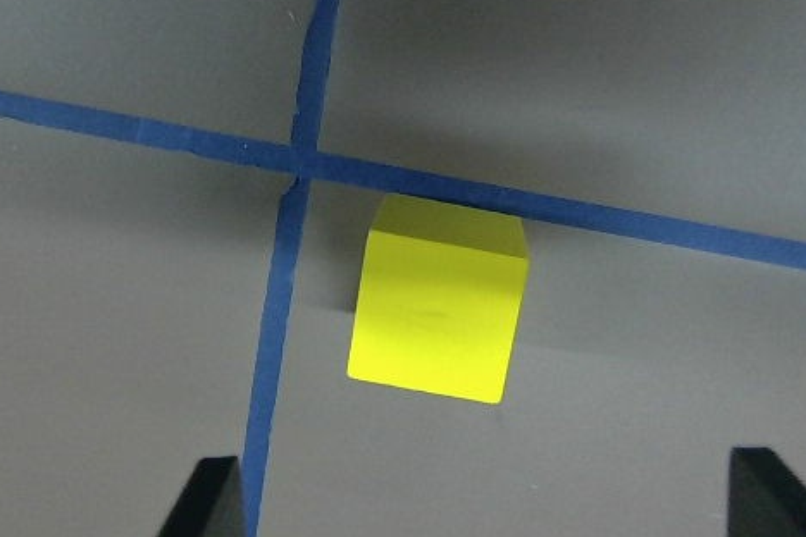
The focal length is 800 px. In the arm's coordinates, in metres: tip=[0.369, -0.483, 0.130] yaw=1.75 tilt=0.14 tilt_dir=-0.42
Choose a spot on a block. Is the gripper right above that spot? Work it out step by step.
Block: at (438, 307)
Where the gripper would land: (480, 318)
Error right in the picture: about -0.013 m
Error up in the picture: about 0.003 m
Picture right, in the arm's axes = (cos(yaw), sin(yaw)) = (cos(1.75), sin(1.75)) = (-0.178, 0.984)
Picture up, in the arm's axes = (-sin(yaw), cos(yaw)) = (-0.984, -0.178)
Move = error right * picture right + error up * picture up = -0.013 * (-0.178, 0.984) + 0.003 * (-0.984, -0.178) = (-0.001, -0.013) m
New position = tip + move = (0.369, -0.483) + (-0.001, -0.013) = (0.368, -0.496) m
Distance to move = sqrt((-0.001)^2 + (-0.013)^2) = 0.013 m
Lined up (within 0.02 m)? 0.013 < 0.02, so yes
